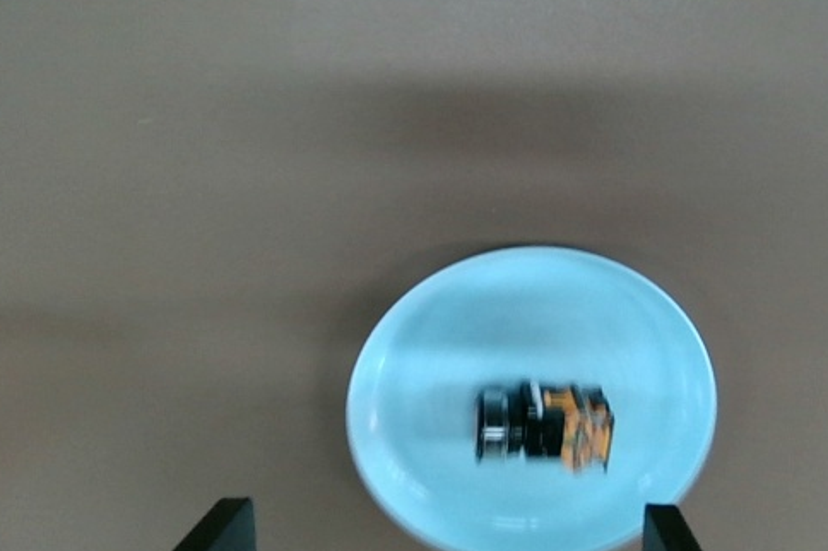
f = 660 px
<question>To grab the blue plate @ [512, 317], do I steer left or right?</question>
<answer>right</answer>
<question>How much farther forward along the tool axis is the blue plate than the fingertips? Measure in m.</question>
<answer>0.171</answer>
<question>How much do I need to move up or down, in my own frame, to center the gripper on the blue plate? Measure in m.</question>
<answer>up: 0.021</answer>
